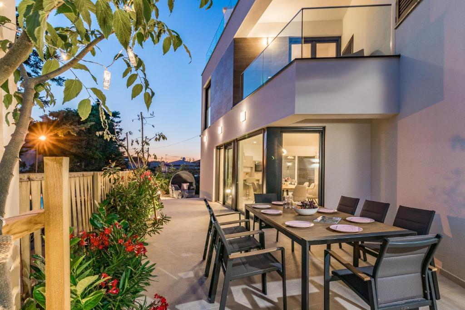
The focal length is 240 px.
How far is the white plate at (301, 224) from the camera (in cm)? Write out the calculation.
Edge pixels: (284, 223), (313, 224)
Actual size ≈ 29.6 cm
Apparent size = √((313 − 284)² + (224 − 223)²) = 29 px
Depth = focal length × actual size / apparent size = 240 × 29.6 / 29 = 245.0 cm
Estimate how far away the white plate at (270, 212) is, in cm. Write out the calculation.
Edge pixels: (260, 212), (282, 212)
Actual size ≈ 28.0 cm
Apparent size = 282 − 260 = 22 px
Depth = focal length × actual size / apparent size = 240 × 28.0 / 22 = 305.5 cm
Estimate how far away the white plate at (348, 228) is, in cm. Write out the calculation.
Edge pixels: (328, 227), (363, 229)
Actual size ≈ 33.1 cm
Apparent size = √((363 − 328)² + (229 − 227)²) = 35 px
Depth = focal length × actual size / apparent size = 240 × 33.1 / 35 = 227.0 cm
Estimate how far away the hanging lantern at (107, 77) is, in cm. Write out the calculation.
Edge pixels: (107, 68), (106, 90)
Actual size ≈ 8.4 cm
Apparent size = √((107 − 106)² + (90 − 68)²) = 22 px
Depth = focal length × actual size / apparent size = 240 × 8.4 / 22 = 91.6 cm
